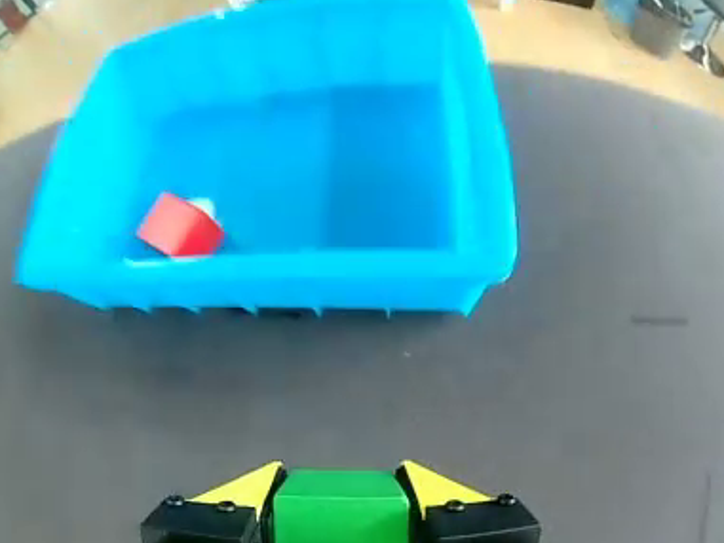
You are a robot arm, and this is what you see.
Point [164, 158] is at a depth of 247 mm.
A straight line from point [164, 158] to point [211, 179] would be 49 mm long.
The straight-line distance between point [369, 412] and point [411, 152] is 144 mm.
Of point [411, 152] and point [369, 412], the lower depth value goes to point [369, 412].
